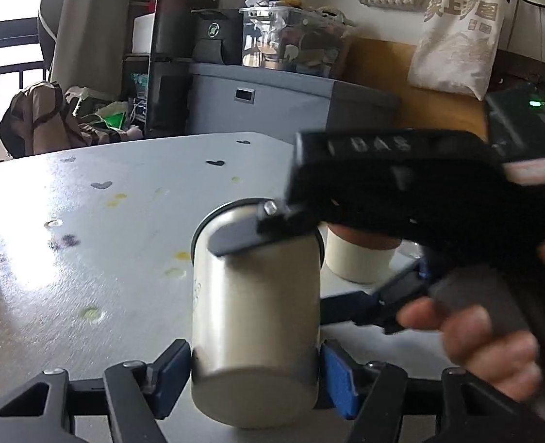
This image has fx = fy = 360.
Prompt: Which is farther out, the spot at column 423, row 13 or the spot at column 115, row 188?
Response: The spot at column 423, row 13.

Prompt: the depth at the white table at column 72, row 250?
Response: 27.7 cm.

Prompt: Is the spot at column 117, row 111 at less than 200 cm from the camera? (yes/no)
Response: Yes.

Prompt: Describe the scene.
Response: A cream cylindrical container with a dark rim stands on a pale, stained table, between the dark jaws of a gripper. On the right, a hand holds another black gripper-like device reaching toward it, with a second cream container partly hidden behind. In the background are a grey cabinet with a clear bin on top, a backpack and a hanging cloth bag.

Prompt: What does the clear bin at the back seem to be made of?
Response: Transparent plastic

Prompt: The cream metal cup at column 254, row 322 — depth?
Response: 12.7 cm.

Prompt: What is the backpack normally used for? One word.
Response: Carrying

